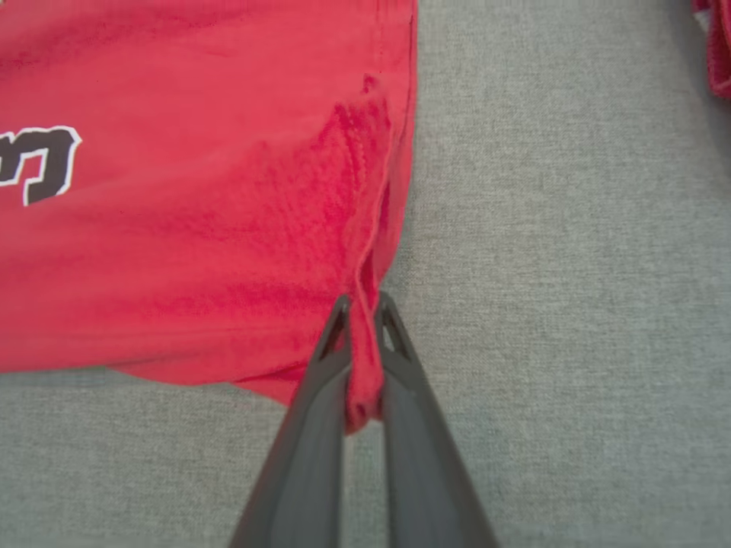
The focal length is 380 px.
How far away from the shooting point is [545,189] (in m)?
0.153

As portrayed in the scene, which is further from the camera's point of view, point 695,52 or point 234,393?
point 695,52

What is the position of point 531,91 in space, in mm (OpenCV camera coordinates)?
(73, -81, 166)

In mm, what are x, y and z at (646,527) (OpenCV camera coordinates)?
(94, 85, 124)

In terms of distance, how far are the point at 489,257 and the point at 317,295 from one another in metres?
0.068

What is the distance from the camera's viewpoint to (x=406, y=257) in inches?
5.83

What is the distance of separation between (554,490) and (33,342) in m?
0.206

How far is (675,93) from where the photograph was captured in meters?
0.163

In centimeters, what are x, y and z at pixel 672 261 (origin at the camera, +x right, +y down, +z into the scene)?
(11.7, -0.5, 14.4)

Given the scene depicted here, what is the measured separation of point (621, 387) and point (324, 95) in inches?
6.41

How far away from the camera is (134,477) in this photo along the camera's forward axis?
0.136m

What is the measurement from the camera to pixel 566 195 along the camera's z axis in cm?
15.2

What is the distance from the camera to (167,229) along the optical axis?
5.82 inches

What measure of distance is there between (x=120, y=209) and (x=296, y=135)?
0.258ft

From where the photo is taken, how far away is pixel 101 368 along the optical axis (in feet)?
0.472

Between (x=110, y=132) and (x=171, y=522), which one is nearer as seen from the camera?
(x=171, y=522)

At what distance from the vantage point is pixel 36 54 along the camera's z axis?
0.593 feet

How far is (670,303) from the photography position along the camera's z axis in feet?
0.461

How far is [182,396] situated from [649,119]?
22.3 centimetres

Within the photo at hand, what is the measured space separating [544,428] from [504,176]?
9.7cm

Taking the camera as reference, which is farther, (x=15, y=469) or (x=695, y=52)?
(x=695, y=52)
